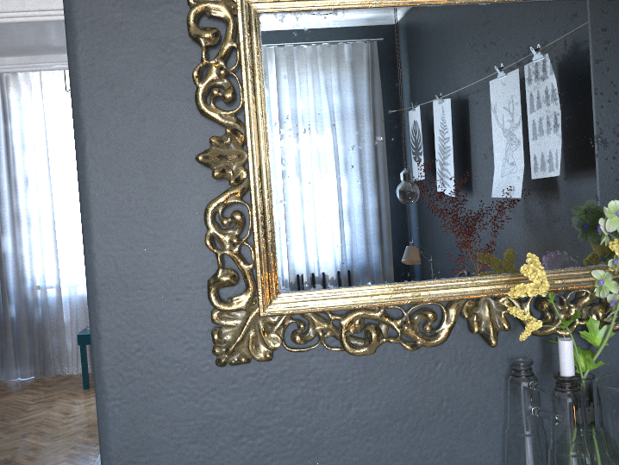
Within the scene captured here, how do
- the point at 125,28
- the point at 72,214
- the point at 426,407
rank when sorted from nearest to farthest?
the point at 125,28 < the point at 426,407 < the point at 72,214

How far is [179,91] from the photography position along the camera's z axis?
1.42m

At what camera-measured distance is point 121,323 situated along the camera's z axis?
4.69 ft

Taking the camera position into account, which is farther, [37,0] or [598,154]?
[37,0]

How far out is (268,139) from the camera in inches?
55.7

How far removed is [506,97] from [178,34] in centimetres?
63

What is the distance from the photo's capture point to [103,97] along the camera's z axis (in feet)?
4.61

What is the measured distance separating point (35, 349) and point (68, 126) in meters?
2.05

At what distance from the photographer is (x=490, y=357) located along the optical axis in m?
1.50

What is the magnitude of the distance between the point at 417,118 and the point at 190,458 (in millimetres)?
772

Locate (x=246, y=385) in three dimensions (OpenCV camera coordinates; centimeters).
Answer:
(-12, 29, 146)

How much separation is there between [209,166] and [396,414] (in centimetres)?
60

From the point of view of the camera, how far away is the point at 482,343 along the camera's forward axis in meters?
1.50

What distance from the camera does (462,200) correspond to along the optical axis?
4.78ft

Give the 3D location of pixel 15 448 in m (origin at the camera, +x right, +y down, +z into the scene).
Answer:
(-1.92, 1.41, 5.05)

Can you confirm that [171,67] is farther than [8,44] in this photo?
No

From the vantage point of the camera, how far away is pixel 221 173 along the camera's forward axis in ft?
4.54

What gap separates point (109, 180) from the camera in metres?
1.41

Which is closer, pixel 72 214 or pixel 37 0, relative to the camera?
pixel 37 0

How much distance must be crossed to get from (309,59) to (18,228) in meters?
6.14

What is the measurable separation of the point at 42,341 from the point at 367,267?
6.16 meters

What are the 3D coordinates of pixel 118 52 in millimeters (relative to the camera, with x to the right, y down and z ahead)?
(-351, -331, 1401)

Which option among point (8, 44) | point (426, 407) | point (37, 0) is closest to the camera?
point (426, 407)
